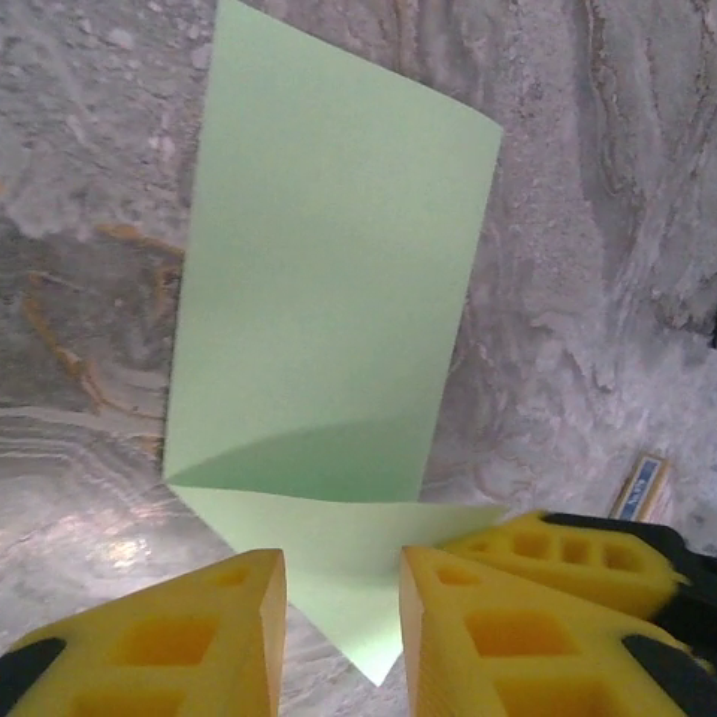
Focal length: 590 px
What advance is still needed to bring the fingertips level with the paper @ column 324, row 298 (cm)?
7.3 cm.

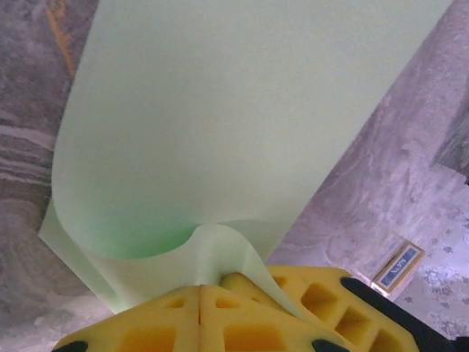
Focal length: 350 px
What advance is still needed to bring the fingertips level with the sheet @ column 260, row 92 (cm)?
1.9 cm.

